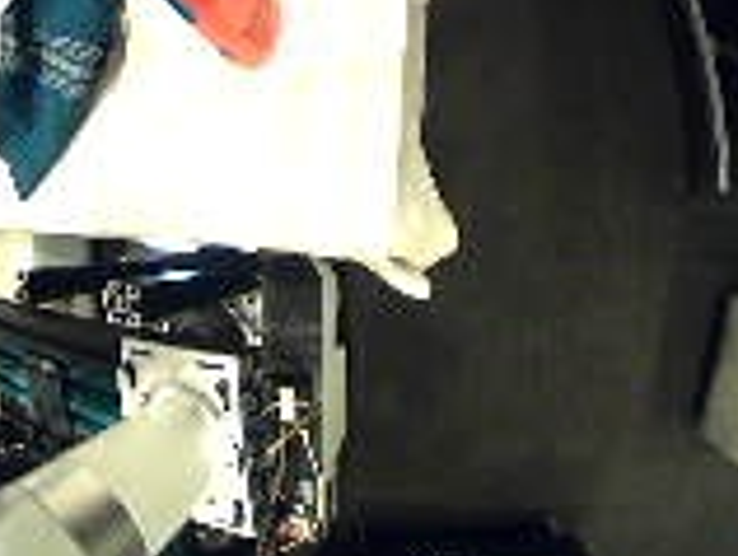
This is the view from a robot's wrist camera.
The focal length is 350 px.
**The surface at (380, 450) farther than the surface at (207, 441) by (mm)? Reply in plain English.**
by 763mm

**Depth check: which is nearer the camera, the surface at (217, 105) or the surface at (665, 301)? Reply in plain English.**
The surface at (217, 105) is nearer the lens.

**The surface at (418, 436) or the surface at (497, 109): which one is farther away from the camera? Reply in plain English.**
The more distant is the surface at (418, 436).

